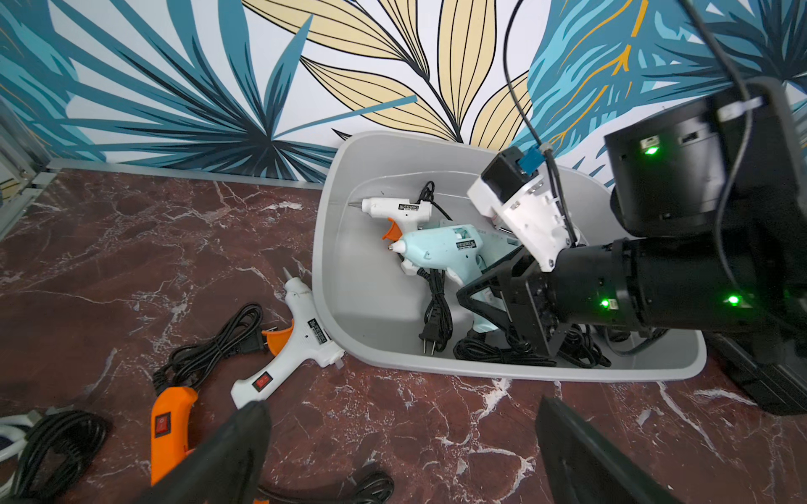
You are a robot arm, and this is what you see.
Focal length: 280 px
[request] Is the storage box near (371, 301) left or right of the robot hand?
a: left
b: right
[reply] a
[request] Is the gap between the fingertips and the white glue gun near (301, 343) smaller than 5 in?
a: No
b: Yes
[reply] a
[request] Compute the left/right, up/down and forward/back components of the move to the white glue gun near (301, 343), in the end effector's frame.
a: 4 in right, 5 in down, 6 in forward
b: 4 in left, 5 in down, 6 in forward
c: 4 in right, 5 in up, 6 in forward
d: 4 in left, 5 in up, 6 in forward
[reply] b
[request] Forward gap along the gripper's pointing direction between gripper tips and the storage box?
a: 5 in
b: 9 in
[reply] b
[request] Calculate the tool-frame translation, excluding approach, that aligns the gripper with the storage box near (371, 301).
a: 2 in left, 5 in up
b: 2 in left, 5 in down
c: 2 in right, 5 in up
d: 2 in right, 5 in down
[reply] b
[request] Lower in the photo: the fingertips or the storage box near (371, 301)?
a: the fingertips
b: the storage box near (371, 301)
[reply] a
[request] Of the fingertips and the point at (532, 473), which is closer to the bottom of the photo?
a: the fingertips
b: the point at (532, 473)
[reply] b
